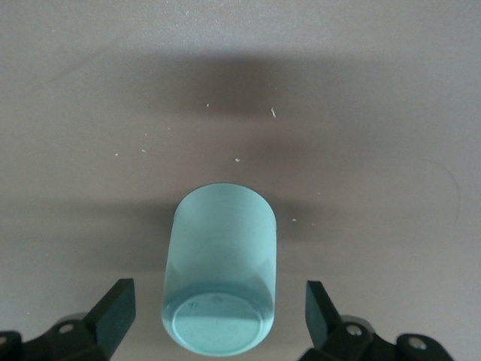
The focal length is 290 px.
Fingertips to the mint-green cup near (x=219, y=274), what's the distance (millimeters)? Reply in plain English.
The mint-green cup near (x=219, y=274) lies roughly 36 mm from the fingertips.
